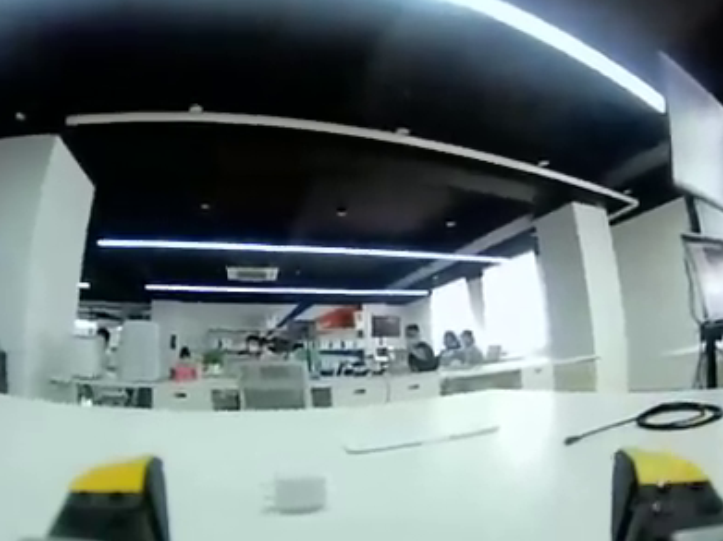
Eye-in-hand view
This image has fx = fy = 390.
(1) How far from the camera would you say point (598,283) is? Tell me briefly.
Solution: Its depth is about 4.14 m.
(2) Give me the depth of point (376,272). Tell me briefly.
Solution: It's 6.45 m away.
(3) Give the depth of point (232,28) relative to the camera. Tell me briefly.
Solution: It's 2.13 m away.
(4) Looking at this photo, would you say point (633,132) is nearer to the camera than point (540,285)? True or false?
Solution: true
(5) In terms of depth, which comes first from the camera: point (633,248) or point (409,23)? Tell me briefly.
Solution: Point (409,23) is in front.
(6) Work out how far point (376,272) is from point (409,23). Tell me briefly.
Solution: Just about 4.56 m.
